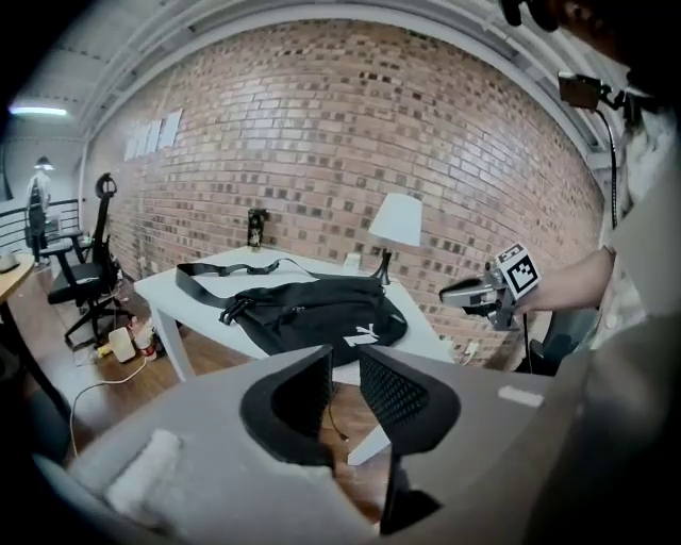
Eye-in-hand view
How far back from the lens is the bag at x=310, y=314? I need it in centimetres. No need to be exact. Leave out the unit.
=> 29
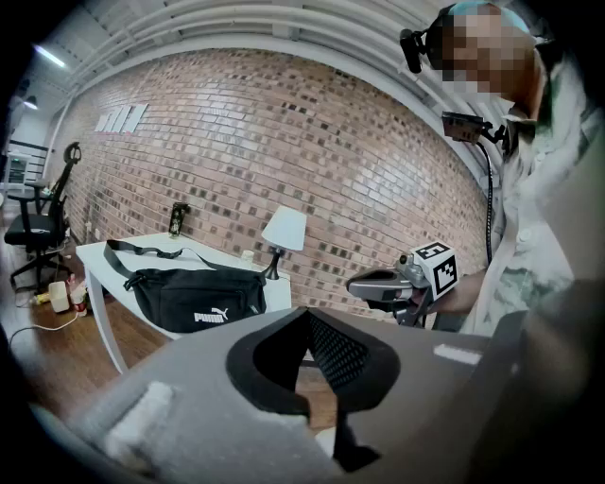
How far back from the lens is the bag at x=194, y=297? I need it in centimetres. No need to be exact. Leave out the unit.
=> 29
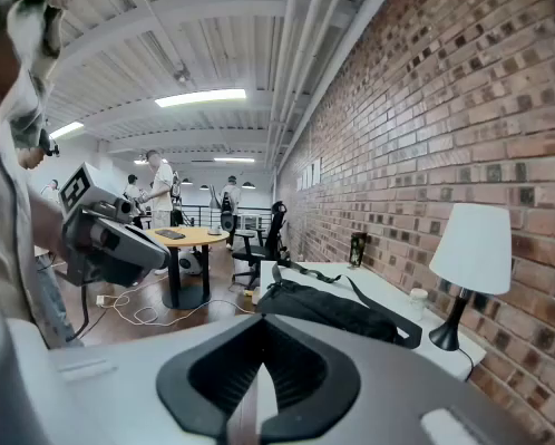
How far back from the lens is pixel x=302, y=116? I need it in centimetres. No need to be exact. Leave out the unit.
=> 267
